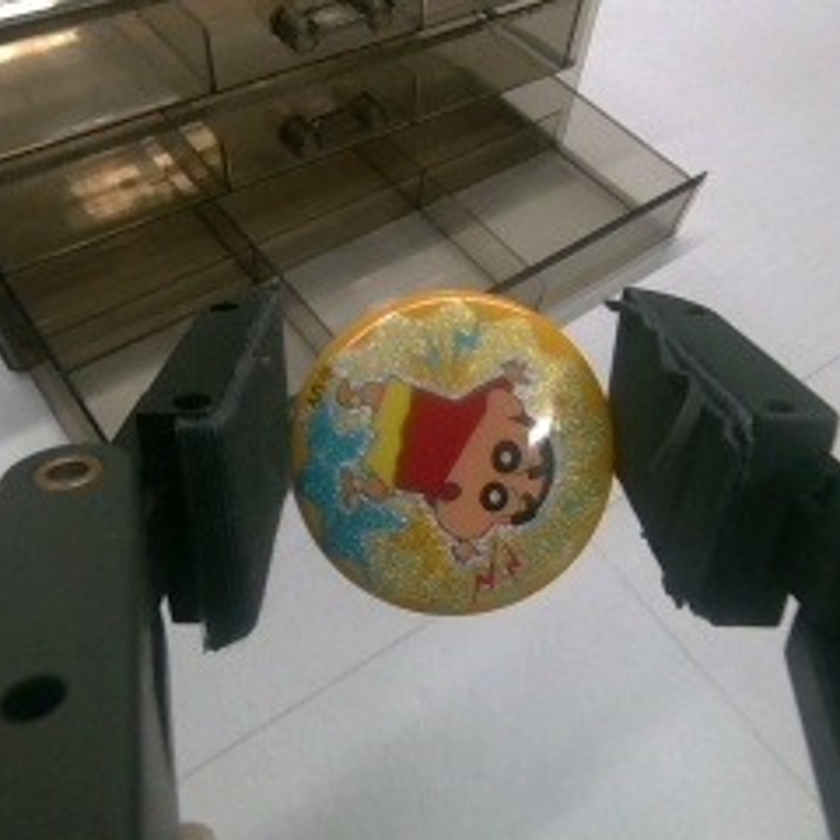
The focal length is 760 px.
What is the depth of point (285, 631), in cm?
19.5
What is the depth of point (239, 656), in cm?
19.0
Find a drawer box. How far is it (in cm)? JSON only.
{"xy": [236, 145], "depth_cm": 22.4}
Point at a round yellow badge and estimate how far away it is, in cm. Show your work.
Location: (453, 453)
Endpoints: (453, 292), (453, 614)
Span in the image = 614 - 292 = 322 px
Actual span ~ 4.5 cm
Distance = focal length * actual span / span in the image = 760 * 4.5 / 322 = 10.6 cm
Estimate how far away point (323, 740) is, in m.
0.180
